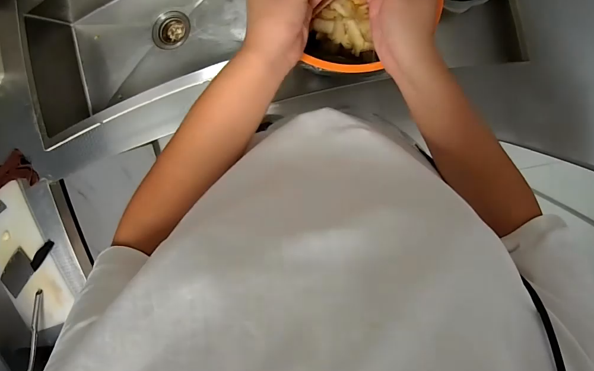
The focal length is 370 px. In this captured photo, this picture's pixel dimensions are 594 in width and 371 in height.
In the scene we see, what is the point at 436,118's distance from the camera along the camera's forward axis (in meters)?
0.343

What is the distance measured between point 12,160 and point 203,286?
85.8 centimetres

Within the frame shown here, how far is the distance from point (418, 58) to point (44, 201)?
34.41 inches

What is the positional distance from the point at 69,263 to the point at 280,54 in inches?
31.65

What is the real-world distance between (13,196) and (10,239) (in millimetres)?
131

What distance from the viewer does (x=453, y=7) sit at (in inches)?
22.72

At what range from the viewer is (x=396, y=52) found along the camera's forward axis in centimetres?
33.4

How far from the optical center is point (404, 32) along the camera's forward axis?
1.039 ft

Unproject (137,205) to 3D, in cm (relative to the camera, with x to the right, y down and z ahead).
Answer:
(-16.5, 1.7, 35.3)

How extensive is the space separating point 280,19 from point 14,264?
98.5 cm

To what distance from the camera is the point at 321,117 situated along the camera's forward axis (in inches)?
15.12

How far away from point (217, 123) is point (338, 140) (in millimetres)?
117

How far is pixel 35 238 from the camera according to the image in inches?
30.42

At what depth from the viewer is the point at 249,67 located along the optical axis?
12.93 inches

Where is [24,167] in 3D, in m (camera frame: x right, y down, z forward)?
(-0.664, -0.074, 0.716)

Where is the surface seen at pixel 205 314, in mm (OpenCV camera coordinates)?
(-57, 78, 211)

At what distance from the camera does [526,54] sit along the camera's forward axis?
596mm

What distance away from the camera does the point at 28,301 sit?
2.650 ft
